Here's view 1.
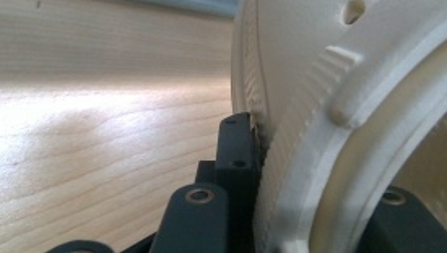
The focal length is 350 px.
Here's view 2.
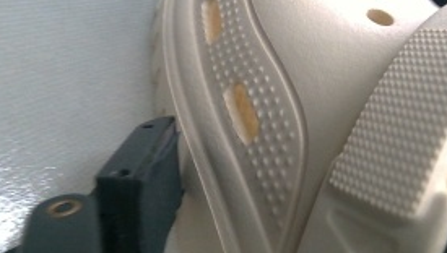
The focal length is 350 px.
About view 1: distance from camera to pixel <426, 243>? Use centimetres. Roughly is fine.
6 cm.
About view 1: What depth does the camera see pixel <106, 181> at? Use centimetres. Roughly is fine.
18 cm.
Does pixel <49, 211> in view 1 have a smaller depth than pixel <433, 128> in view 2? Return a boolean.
False
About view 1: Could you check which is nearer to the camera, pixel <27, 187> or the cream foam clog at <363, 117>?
The cream foam clog at <363, 117>.
